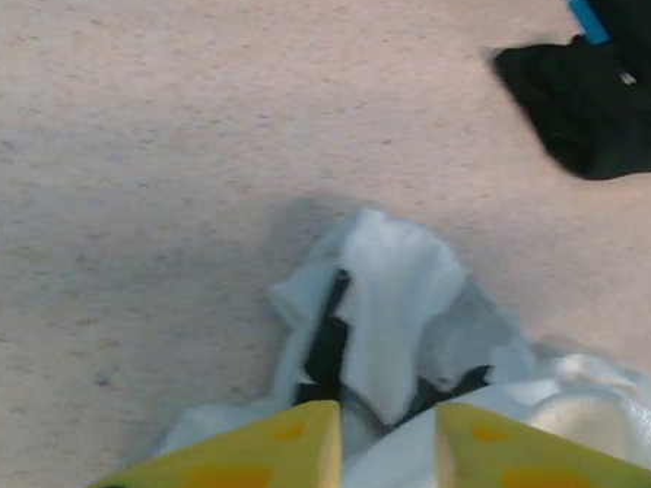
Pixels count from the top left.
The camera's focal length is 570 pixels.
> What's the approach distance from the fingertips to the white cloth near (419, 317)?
roughly 21.0 cm
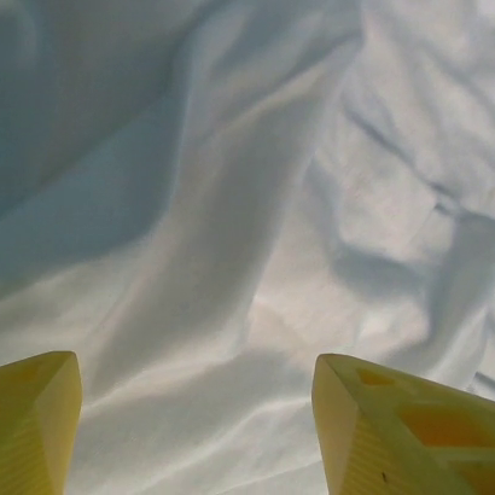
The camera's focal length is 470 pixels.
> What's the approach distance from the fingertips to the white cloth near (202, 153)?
roughly 6.7 cm
